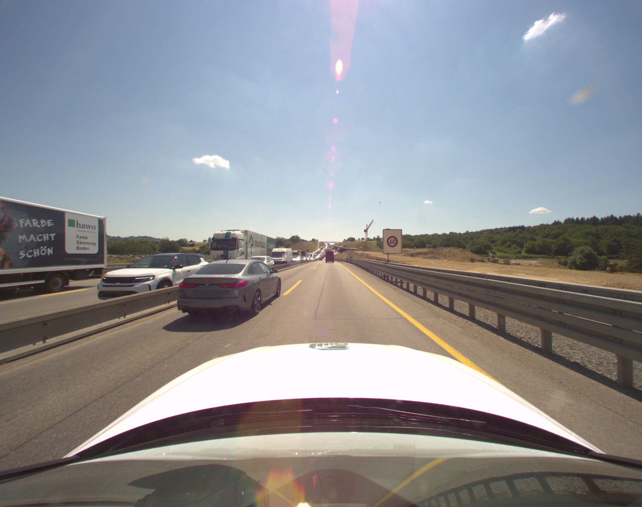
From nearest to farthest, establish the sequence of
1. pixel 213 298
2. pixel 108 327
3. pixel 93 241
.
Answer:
pixel 213 298 → pixel 108 327 → pixel 93 241

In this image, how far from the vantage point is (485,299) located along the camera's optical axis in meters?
5.17

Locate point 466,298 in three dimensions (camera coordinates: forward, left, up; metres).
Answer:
(5.75, -3.38, -1.09)

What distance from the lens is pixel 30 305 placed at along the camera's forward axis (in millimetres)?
7708

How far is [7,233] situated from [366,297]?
1279cm

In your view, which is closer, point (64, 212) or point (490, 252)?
point (64, 212)

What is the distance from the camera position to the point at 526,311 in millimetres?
4048

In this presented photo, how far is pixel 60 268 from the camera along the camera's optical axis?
1025 centimetres

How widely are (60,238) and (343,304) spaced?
40.9 feet

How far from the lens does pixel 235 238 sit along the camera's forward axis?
22029 millimetres

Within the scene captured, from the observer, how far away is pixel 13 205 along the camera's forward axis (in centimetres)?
858

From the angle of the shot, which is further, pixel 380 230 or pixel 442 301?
pixel 380 230

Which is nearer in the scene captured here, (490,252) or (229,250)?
(229,250)

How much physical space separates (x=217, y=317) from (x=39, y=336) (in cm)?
262

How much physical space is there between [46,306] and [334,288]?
9866 mm

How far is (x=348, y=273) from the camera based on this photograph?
63.9 feet

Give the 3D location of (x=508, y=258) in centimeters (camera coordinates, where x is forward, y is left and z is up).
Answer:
(4905, -3740, -126)

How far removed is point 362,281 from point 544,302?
10.1 meters

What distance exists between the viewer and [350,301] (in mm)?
7867

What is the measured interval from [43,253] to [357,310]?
1262 cm

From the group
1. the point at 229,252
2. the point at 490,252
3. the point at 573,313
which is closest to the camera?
the point at 573,313

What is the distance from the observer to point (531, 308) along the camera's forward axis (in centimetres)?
389

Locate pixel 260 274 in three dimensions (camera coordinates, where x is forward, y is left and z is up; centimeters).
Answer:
(709, 192, -66)
